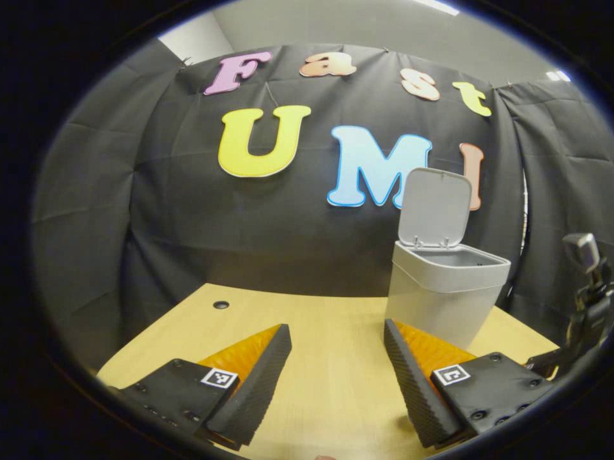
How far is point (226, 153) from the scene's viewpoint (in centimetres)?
66.2

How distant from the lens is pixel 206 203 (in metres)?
0.697

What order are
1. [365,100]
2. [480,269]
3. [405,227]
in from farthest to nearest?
[365,100] → [405,227] → [480,269]

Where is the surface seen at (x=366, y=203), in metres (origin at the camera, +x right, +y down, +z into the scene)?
(0.203, -0.106, 0.679)

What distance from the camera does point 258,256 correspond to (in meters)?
0.730

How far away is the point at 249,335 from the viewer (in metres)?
0.467

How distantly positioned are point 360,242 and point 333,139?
42.9 cm

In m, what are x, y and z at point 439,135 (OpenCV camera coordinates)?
(0.528, -0.453, 0.625)

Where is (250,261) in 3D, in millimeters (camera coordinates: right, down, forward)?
(-213, 132, 734)

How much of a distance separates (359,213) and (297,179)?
0.252 m

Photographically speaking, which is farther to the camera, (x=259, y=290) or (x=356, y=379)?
(x=259, y=290)

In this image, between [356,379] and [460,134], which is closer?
[356,379]

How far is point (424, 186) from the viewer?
417 mm

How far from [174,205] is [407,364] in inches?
34.76

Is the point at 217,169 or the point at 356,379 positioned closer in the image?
the point at 356,379

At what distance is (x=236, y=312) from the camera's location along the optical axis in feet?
1.904

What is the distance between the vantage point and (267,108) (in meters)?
0.635

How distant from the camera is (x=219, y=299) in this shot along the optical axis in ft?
2.135

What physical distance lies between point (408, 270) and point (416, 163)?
51.0 centimetres

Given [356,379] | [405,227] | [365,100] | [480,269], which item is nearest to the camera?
[480,269]

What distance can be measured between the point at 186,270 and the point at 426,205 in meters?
0.908

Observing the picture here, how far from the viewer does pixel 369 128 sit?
63.4 cm

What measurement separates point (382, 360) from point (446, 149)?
872 mm
